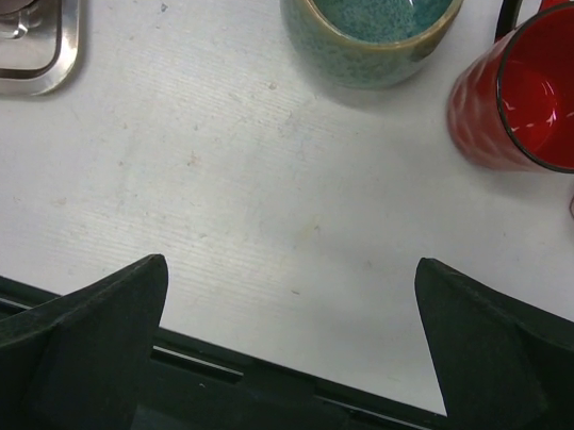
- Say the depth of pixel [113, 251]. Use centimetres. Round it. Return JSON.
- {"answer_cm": 31}
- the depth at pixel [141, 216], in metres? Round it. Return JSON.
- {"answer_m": 0.31}
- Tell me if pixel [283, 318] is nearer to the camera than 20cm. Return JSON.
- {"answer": false}
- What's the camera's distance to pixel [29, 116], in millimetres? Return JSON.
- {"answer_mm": 302}
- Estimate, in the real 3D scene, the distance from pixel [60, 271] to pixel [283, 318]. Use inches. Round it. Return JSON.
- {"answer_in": 7}
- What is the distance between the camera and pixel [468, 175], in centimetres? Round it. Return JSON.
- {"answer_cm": 30}
